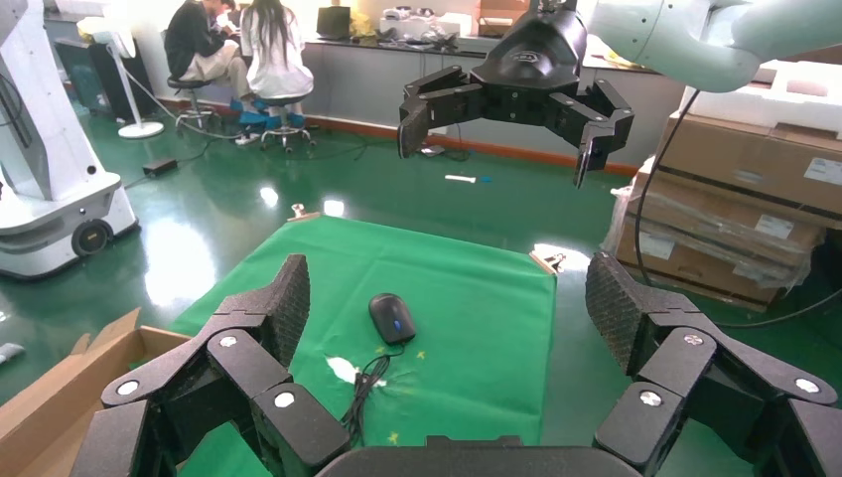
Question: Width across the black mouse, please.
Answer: 0.057 m

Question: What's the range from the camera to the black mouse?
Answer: 0.678 m

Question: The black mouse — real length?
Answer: 0.085 m

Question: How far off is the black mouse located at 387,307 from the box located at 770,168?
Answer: 1.584 m

